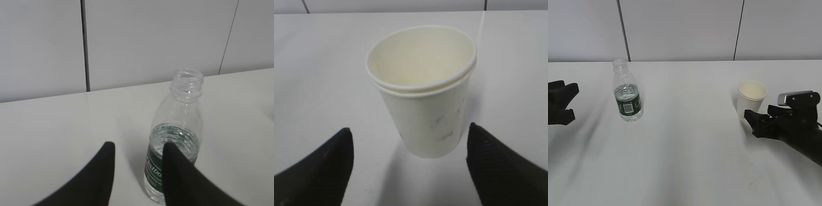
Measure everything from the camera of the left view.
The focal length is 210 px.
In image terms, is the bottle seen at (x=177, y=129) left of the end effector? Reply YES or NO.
NO

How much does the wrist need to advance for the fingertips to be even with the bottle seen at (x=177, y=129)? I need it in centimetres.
Around 9.7 centimetres to go.

